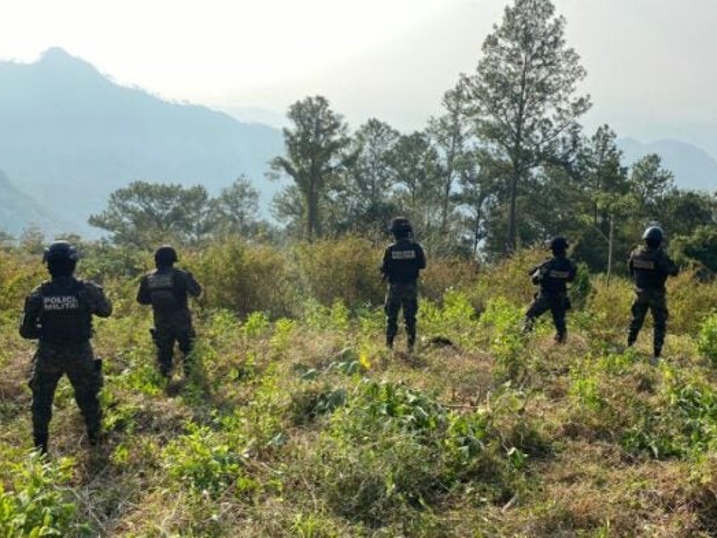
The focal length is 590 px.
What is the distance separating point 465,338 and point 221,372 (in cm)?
348

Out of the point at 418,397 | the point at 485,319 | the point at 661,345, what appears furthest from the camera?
the point at 485,319

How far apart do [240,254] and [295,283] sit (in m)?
1.43

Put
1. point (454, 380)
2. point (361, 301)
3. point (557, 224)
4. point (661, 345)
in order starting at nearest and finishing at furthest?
1. point (454, 380)
2. point (661, 345)
3. point (361, 301)
4. point (557, 224)

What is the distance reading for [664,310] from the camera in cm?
748

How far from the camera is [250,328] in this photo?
883cm

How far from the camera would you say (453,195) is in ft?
130

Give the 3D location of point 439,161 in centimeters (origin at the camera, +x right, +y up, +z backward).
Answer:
(584, 774, -4223)

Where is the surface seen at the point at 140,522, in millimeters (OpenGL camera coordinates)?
(-1431, -1668, -4011)

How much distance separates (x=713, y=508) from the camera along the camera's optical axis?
153 inches

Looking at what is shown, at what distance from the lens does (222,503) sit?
401 centimetres

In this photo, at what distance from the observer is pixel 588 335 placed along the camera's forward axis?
811 centimetres

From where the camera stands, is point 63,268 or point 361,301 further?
point 361,301

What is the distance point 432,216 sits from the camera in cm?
4000

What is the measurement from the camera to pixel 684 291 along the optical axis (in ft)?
35.4

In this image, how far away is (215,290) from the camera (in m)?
11.8

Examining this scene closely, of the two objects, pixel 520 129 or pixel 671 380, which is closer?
pixel 671 380

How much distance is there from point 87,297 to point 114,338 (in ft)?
11.7

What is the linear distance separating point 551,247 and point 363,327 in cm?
295

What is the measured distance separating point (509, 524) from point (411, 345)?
4362mm

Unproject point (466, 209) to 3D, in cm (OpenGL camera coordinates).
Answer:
(735, 404, -3965)

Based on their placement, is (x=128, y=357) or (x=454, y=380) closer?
(x=454, y=380)

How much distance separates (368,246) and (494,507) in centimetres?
908
